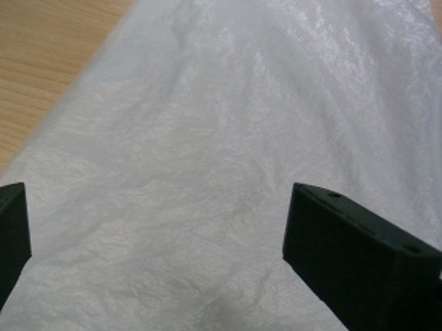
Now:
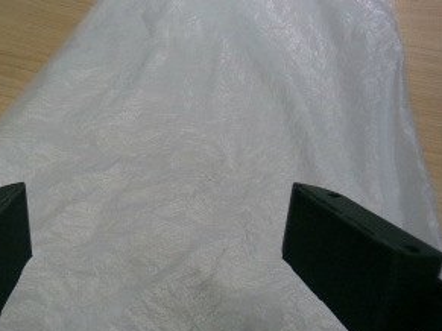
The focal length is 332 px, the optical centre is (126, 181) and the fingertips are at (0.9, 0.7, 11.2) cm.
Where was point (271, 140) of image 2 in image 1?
[311, 158]
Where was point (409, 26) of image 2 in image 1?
out of view
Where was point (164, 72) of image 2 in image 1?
[197, 85]
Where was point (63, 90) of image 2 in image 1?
[94, 103]
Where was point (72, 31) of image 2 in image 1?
[101, 42]
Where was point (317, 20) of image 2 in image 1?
[353, 33]
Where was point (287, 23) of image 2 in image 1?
[322, 35]
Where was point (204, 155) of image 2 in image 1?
[242, 173]
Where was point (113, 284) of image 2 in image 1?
[152, 306]
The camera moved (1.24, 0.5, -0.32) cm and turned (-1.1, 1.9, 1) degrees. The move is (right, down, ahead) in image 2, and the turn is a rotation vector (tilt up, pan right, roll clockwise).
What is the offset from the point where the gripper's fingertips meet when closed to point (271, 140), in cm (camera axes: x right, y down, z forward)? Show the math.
In image 1: (311, 158)
Lens distortion: small
Corrected for the turn = (311, 158) rotated by (1.1, -1.9, -1) degrees = (297, 149)
Disparity in x = 297 − 271 = 26 px
Pixels from centre = 297 − 126 = 171 px
Depth = (focal length × move right − pixels from centre × move ahead) ÷ disparity = (332 × 1.24 − 171 × (-0.32)) ÷ 26 = (411.68 − (-54.72)) ÷ 26 = 466.4 ÷ 26 = 17.9 cm
Right of the camera = (x − centre x) × depth ÷ focal length = (271 − 126) × 17.9 ÷ 332 = 7.8 cm
Down from the camera = (y − centre y) × depth ÷ focal length = (140 − 181) × 17.9 ÷ 332 = -2.2 cm
Offset = (right, down, depth) − fingertips = (7.8, -2.2, 17.9) − (0.9, 0.7, 11.2) = (6.9, -2.9, 6.7) cm
Between the fingers? no
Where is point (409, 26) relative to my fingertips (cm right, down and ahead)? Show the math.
In image 1: out of view, so can't triangulate
Depth ≈ 22.2 cm
Right of the camera ≈ 19.1 cm
Down from the camera ≈ -10.5 cm
Offset = (right, down, depth) − fingertips = (19.1, -10.5, 22.2) − (0.9, 0.7, 11.2) = (18.2, -11.2, 11.0) cm
Between the fingers? no
